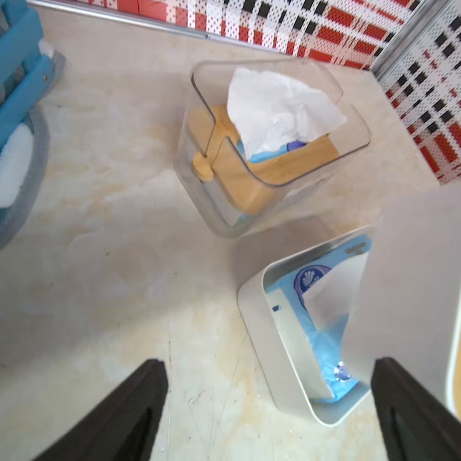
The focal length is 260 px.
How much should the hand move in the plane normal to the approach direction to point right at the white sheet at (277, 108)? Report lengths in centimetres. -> Right 1.1 centimetres; up 7.0 centimetres
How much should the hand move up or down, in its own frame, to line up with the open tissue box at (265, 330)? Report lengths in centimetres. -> Down 8.5 centimetres
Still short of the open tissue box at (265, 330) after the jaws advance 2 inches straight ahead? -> Yep
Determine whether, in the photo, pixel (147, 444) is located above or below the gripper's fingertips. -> Below
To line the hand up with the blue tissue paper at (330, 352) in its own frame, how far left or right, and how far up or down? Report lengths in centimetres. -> Right 5.1 centimetres; down 9.2 centimetres
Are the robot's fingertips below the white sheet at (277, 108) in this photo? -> Yep
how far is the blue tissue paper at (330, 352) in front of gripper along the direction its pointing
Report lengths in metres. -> 0.083 metres
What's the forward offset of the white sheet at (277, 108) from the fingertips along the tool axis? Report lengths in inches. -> 8.9 inches
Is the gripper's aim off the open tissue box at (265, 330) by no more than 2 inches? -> Nope
